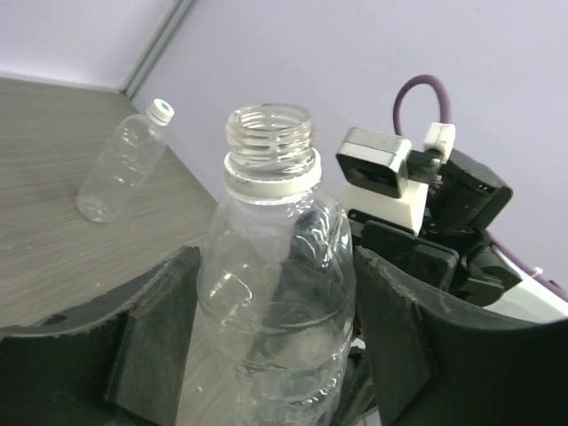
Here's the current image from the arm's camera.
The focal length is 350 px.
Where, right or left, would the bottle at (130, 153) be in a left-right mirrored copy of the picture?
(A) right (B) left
A
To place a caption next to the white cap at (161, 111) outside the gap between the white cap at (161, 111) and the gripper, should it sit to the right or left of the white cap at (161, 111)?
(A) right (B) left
B
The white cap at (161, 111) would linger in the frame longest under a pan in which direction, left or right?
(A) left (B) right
A
